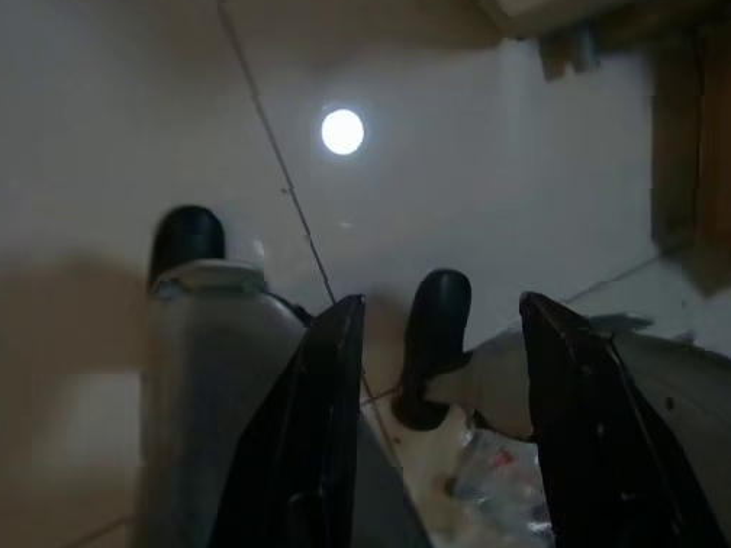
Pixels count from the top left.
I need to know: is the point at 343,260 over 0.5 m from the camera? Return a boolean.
true
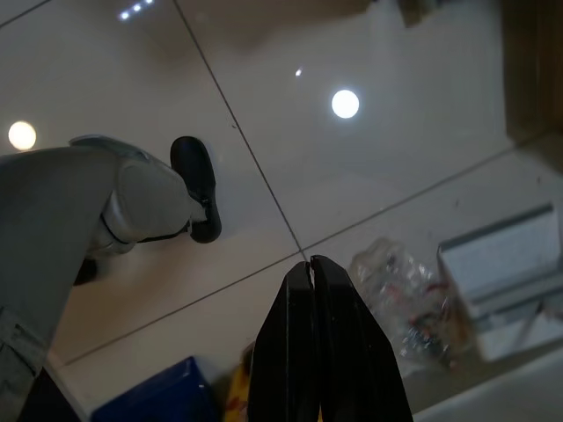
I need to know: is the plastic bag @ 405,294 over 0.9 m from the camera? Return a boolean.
false
